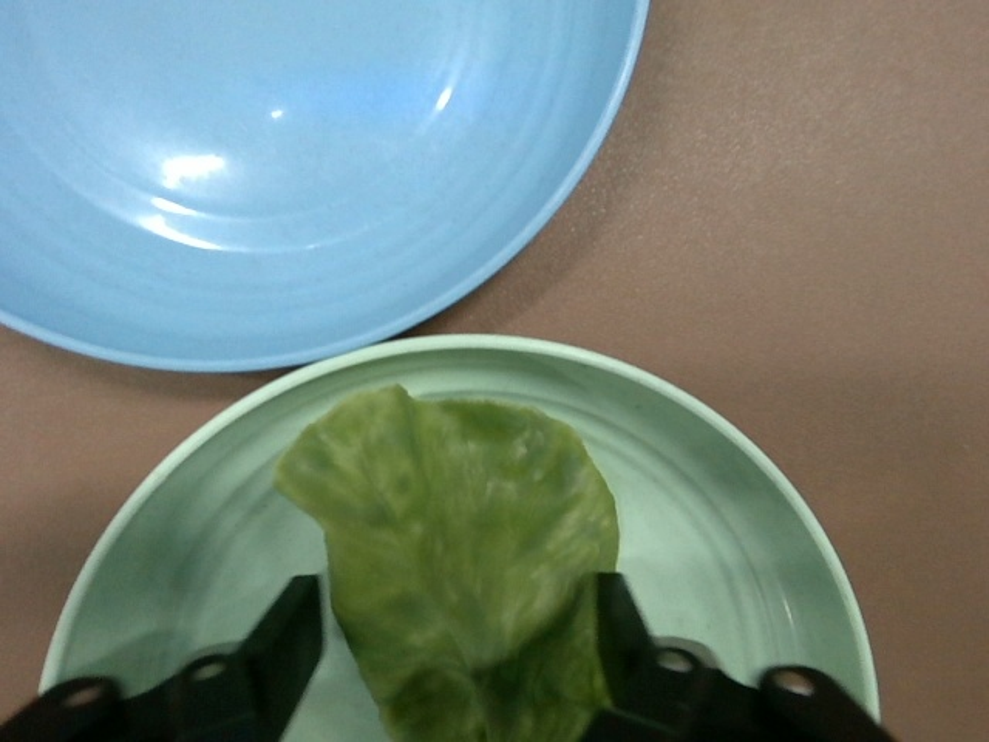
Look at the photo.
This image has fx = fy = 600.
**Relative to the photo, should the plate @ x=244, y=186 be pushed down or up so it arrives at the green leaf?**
down

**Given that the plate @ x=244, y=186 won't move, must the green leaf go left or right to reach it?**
left

